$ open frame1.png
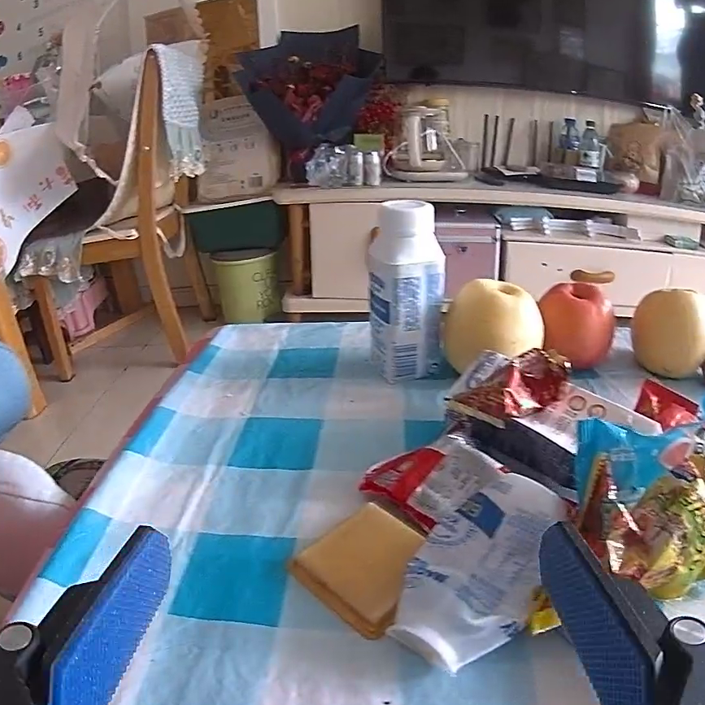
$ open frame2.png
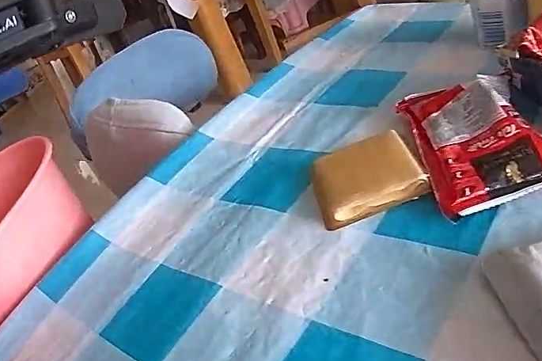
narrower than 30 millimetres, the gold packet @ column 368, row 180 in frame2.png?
no
